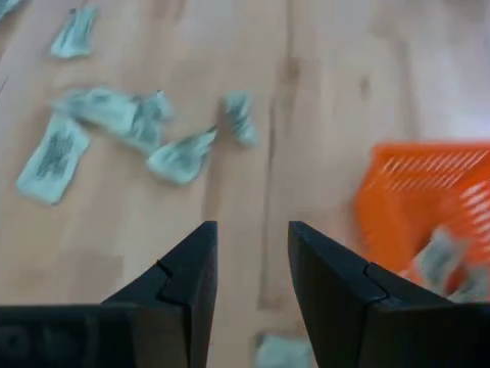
> To bring the basket at (x=468, y=187) to the middle of the view, should the viewport pan left or right?
Right.
> If the gripper swept sideways toward the pale green packet at (x=50, y=168), which of its sides, left or right, would the gripper reach last, as seen from the camera?
Left.
